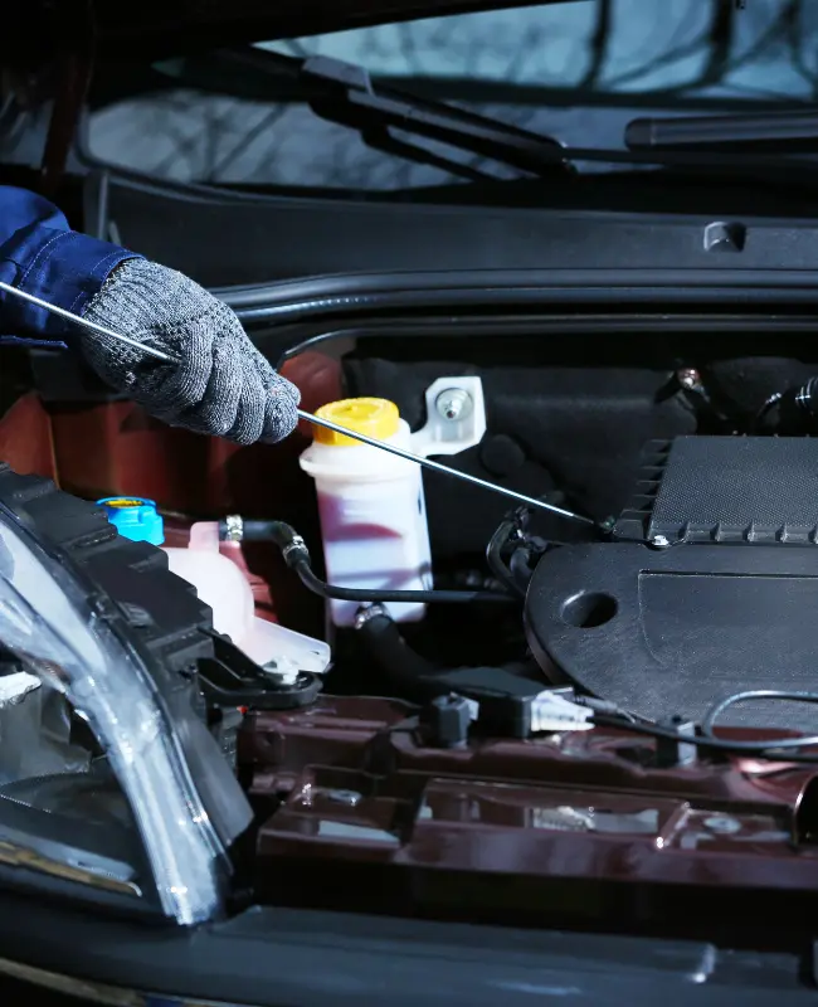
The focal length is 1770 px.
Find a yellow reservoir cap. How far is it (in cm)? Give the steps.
Pixel: (358, 421)
Opposite edges: (315, 427), (399, 414)
Apparent size = √((399 − 315)² + (427 − 414)²) = 85 px
True size ≈ 6.3 cm
Distance = focal length × true size ÷ apparent size = 1770 × 6.3 ÷ 85 = 131.2 cm
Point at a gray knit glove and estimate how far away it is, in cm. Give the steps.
Pixel: (200, 350)
Opposite edges: (100, 292), (288, 433)
Apparent size = √((288 − 100)² + (433 − 292)²) = 235 px
True size ≈ 16.0 cm
Distance = focal length × true size ÷ apparent size = 1770 × 16.0 ÷ 235 = 120.5 cm
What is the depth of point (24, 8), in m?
1.46
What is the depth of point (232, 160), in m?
1.42
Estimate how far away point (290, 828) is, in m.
1.00
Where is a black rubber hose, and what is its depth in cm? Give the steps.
Pixel: (335, 592)
Opposite edges: (219, 529), (516, 599)
Apparent size = √((516 − 219)² + (599 − 529)²) = 305 px
True size ≈ 22.7 cm
Distance = focal length × true size ÷ apparent size = 1770 × 22.7 ÷ 305 = 131.7 cm
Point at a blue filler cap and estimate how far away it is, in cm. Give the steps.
Pixel: (135, 519)
Opposite edges: (103, 499), (164, 536)
Apparent size = √((164 − 103)² + (536 − 499)²) = 71 px
True size ≈ 5.1 cm
Distance = focal length × true size ÷ apparent size = 1770 × 5.1 ÷ 71 = 127.1 cm
